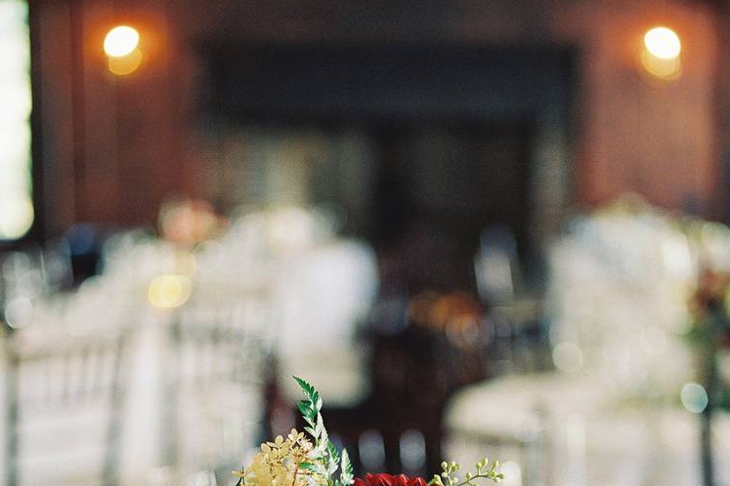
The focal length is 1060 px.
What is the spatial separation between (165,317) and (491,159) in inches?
242

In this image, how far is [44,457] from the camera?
3114 mm

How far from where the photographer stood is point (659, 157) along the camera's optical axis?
9775 mm

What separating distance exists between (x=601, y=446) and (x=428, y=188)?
24.8ft

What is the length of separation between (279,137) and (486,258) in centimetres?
228

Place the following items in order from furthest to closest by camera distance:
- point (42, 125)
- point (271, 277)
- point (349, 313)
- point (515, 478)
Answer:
point (42, 125) > point (349, 313) > point (271, 277) > point (515, 478)

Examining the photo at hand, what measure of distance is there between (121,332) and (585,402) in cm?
142

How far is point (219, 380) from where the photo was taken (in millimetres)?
4142

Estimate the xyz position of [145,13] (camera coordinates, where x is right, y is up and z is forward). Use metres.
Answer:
(-2.04, 2.14, 9.90)

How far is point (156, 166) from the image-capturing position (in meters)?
9.93

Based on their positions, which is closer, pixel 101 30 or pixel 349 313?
pixel 349 313

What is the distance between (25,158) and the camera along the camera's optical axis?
32.1 feet

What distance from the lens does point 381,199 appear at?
33.7ft

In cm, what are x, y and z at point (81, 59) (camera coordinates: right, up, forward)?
(-261, 170, 984)

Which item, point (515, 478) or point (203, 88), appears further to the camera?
point (203, 88)

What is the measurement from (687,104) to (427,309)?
3.30m

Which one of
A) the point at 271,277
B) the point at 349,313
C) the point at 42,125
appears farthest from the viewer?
the point at 42,125

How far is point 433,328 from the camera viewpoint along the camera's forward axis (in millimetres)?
8036

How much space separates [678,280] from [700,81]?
605 cm

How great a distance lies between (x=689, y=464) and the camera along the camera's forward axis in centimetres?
267

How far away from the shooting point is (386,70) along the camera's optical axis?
9933 millimetres

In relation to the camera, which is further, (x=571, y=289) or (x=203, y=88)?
(x=203, y=88)

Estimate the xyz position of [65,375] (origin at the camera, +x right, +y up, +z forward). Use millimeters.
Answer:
(-844, -374, 3029)
